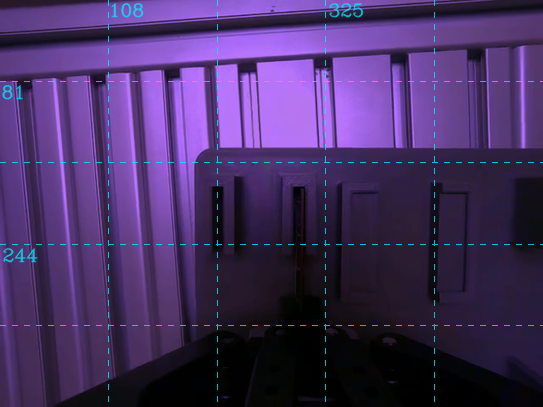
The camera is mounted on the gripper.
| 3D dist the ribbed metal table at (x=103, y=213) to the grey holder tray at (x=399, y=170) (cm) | 15.7 |
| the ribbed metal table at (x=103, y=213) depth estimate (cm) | 18.0 |
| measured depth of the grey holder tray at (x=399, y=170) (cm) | 16.5 |
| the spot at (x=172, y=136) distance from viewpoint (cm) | 17.8 |
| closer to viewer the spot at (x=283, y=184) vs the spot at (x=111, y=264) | spot at (x=283, y=184) |
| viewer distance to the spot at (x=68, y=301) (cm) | 18.2 |
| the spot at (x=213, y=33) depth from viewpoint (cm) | 17.7 |
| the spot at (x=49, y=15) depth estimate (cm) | 17.4 |
